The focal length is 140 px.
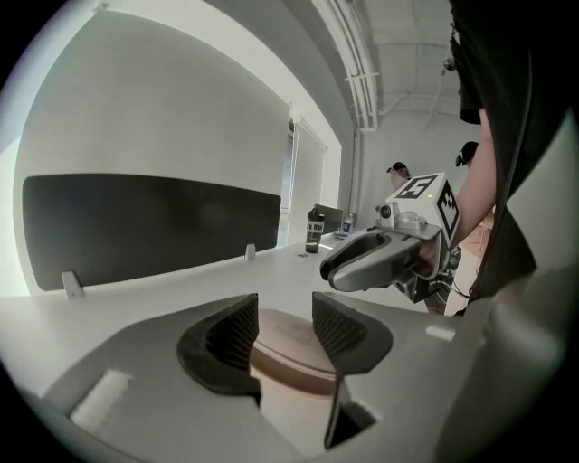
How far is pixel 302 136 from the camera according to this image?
105.2 cm

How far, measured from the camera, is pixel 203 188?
31.7 centimetres

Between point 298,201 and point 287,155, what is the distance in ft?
1.299

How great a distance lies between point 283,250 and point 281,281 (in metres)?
0.292

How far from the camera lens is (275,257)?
553mm

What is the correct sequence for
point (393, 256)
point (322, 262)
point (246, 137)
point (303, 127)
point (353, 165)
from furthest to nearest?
point (353, 165) → point (303, 127) → point (246, 137) → point (322, 262) → point (393, 256)

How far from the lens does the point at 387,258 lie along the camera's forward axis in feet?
0.361

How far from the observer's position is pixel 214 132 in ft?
1.514

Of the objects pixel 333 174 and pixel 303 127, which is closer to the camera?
pixel 303 127

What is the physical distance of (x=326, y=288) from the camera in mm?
356

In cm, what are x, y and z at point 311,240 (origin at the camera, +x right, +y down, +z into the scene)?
(11.7, 4.9, 64.9)

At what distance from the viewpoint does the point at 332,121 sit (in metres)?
1.129

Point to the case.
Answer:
(290,340)

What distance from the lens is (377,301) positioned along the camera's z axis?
0.292m

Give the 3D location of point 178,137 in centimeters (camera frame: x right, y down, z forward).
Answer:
(-39.0, -33.5, 35.3)

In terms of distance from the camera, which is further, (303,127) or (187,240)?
(303,127)

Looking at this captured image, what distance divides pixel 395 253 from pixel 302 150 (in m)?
1.220

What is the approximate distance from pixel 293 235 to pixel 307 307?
906mm
